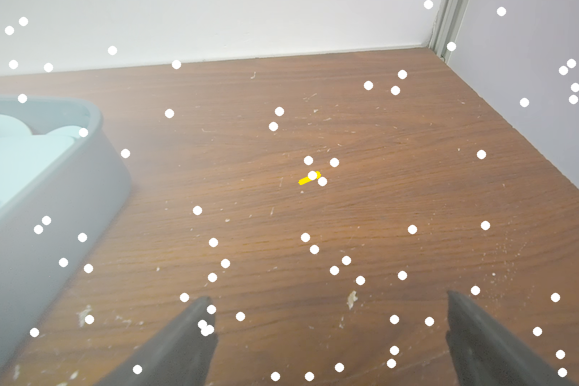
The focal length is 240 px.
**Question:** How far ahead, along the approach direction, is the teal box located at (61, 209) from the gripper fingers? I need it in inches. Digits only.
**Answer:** 2.9

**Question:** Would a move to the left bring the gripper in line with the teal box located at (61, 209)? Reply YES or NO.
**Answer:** YES

